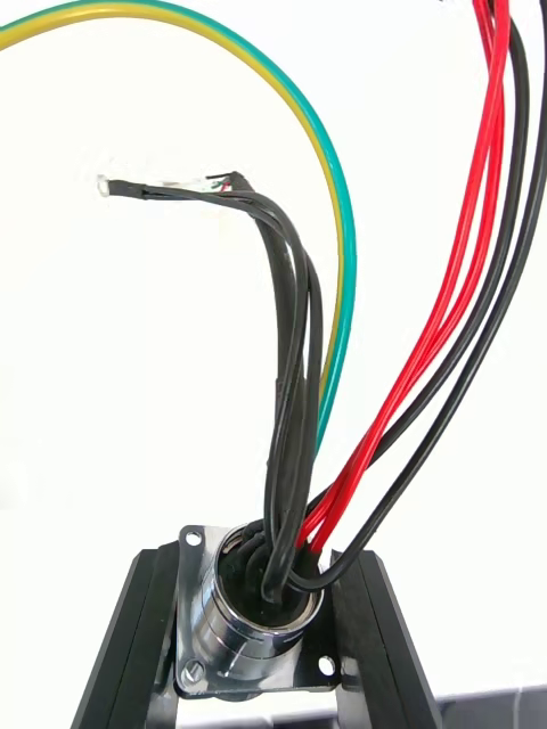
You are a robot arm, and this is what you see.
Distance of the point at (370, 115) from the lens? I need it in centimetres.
Roughly 14.9 centimetres from the viewpoint.

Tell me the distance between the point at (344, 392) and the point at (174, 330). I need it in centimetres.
I get 8.2 centimetres.

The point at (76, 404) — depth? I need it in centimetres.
Estimated at 24.2 centimetres.

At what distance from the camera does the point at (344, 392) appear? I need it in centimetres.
Its depth is about 19.7 centimetres.

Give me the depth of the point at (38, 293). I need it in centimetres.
21.6 centimetres.

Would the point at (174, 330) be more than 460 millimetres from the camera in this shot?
no

